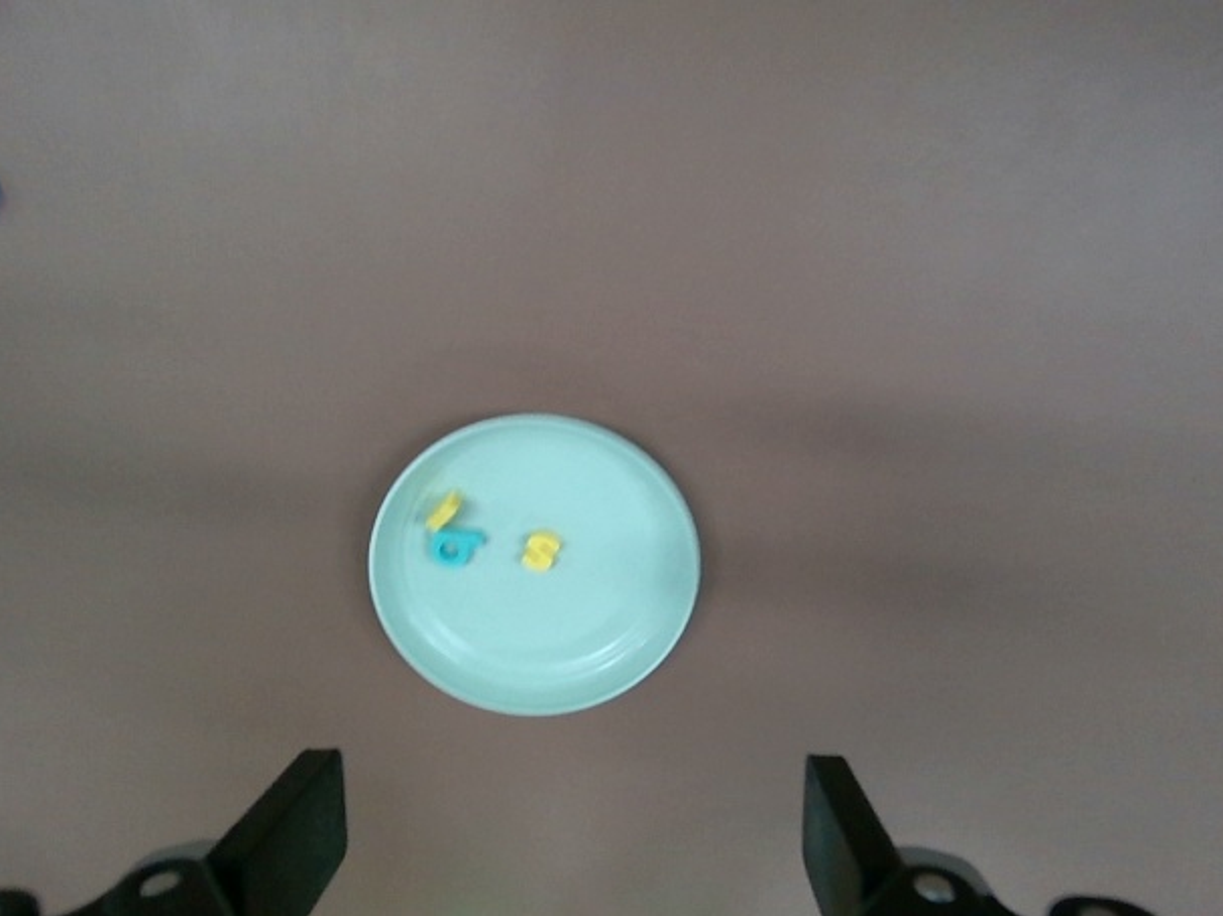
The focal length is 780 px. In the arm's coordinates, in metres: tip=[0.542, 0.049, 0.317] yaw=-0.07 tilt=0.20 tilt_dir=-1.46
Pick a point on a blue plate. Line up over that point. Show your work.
Blue plate: pixel (549, 596)
Where the gripper would land: (588, 430)
Error right in the image: about -0.028 m
Error up in the image: about -0.113 m
Image right, in the arm's axes = (cos(yaw), sin(yaw)) = (cos(-0.07), sin(-0.07)) = (0.998, -0.070)
Image up, in the arm's axes = (-sin(yaw), cos(yaw)) = (0.070, 0.998)
Move = error right * image right + error up * image up = -0.028 * (0.998, -0.070) + (-0.113) * (0.070, 0.998) = (-0.036, -0.111) m
Target = tip + move = (0.542, 0.049) + (-0.036, -0.111) = (0.506, -0.062) m
Length of the move = sqrt((-0.036)^2 + (-0.111)^2) = 0.117 m
Lined up before the move (within 0.02 m)? 0.117 >= 0.02, so no
